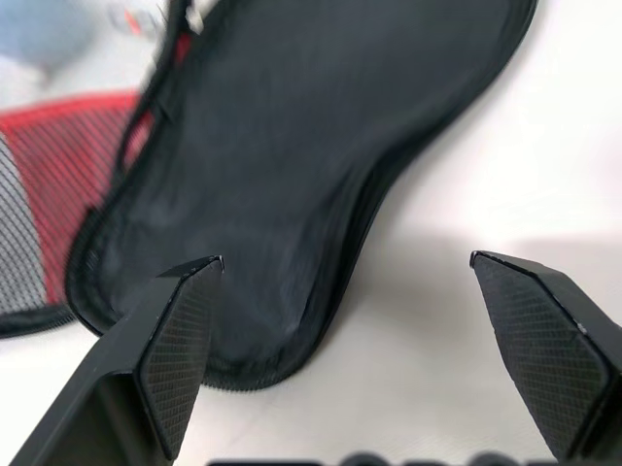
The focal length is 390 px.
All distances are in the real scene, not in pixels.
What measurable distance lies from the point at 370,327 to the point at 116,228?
0.14m

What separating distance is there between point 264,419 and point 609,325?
104 mm

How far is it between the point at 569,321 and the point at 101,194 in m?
0.21

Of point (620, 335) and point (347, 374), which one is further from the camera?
point (347, 374)

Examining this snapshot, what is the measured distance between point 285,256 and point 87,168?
0.460 ft

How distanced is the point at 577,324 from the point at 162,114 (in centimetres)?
21.0

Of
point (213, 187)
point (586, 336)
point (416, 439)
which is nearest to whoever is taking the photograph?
point (586, 336)

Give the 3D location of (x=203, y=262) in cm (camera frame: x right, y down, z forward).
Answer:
(-2.5, 0.7, 9.2)

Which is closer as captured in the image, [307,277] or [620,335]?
[620,335]

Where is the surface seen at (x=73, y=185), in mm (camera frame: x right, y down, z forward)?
(-130, -26, 211)

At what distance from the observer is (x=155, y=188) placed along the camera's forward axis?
0.639 feet

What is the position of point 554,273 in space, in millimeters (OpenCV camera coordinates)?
(52, 9, 79)

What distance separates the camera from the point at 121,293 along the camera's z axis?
0.18 metres

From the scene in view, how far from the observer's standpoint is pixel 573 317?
0.217 ft

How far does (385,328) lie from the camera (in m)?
0.13

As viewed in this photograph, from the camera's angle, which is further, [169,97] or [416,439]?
[169,97]

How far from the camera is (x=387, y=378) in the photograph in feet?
0.40

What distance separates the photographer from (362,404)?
4.77 inches

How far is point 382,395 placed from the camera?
12.0 centimetres

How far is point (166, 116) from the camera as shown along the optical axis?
21.1 cm

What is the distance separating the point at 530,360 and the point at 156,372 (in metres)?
0.07

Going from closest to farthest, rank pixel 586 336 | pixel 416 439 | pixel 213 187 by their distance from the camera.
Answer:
pixel 586 336 → pixel 416 439 → pixel 213 187

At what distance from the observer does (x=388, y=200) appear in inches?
5.70
